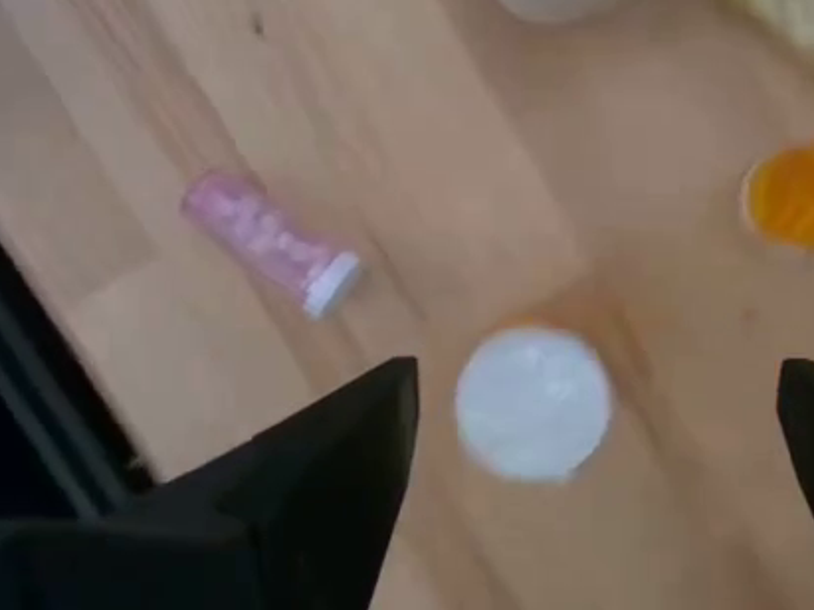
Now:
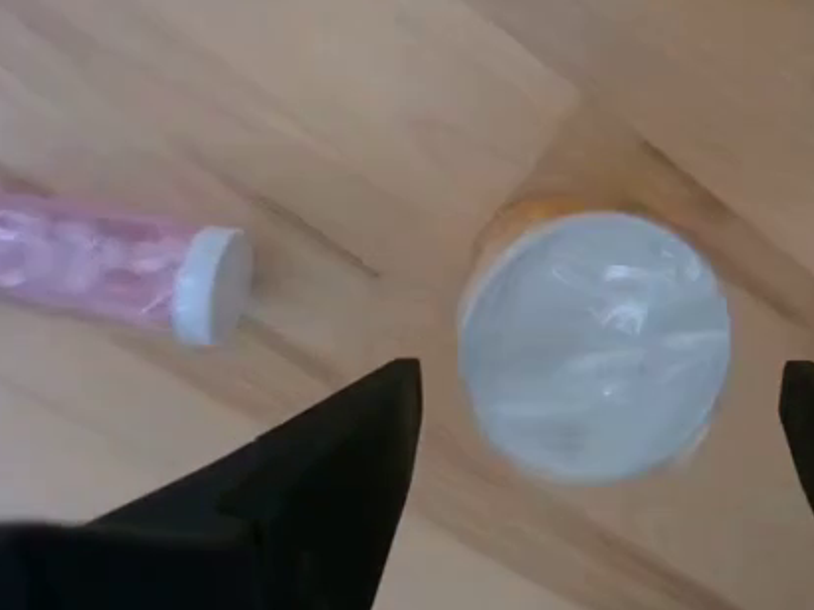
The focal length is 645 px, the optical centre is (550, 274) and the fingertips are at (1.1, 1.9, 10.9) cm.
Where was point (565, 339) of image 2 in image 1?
[523, 389]
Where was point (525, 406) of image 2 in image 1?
[490, 417]
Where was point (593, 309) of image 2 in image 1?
[542, 381]
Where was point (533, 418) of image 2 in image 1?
[493, 429]
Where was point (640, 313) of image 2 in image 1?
[566, 393]
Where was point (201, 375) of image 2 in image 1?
[300, 337]
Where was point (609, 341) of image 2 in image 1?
[544, 399]
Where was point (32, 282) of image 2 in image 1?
[235, 237]
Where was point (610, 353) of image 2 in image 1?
[544, 406]
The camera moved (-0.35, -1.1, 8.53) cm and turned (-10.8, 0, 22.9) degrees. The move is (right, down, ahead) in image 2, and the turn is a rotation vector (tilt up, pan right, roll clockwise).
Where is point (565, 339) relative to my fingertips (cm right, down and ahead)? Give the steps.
Match in image 1: (523, 389)
Lens distortion: small
With the camera's turn undone = (523, 389) rotated by (10.8, 0, -22.9) degrees = (546, 271)
Shift in y = 271 - 339 = -68 px
Pixels from centre = 271 - 274 = -3 px
Depth = (focal length * move down - pixels from centre * move ahead) / shift = (645 * (-1.1) - (-3) * 8.53) / (-68) = (-709.5 - (-25.59)) / (-68) = -683.91 / (-68) = 10.1 cm
Right of the camera = (x - centre x) * depth / focal length = (565 - 550) * 10.1 / 645 = 0.2 cm
Down from the camera = (y - centre y) * depth / focal length = (339 - 274) * 10.1 / 645 = 1.0 cm
Offset = (right, down, depth) - fingertips = (0.2, 1.0, 10.1) - (1.1, 1.9, 10.9) = (-0.9, -0.9, -0.8) cm
Would closing now pinch that exact spot? maybe
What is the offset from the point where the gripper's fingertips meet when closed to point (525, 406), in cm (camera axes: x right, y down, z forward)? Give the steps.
Match in image 1: (490, 417)
Lens distortion: small
With the camera's turn undone = (490, 417) rotated by (10.8, 0, -22.9) degrees = (527, 308)
Shift in y = 308 - 406 = -98 px
Pixels from centre = 308 - 274 = 34 px
Depth = (focal length * move down - pixels from centre * move ahead) / shift = (645 * (-1.1) - 34 * 8.53) / (-98) = (-709.5 - 290.02) / (-98) = -999.52 / (-98) = 10.2 cm
Right of the camera = (x - centre x) * depth / focal length = (525 - 550) * 10.2 / 645 = -0.4 cm
Down from the camera = (y - centre y) * depth / focal length = (406 - 274) * 10.2 / 645 = 2.1 cm
Offset = (right, down, depth) - fingertips = (-0.4, 2.1, 10.2) - (1.1, 1.9, 10.9) = (-1.5, 0.2, -0.7) cm
Would closing now pinch that exact spot? yes
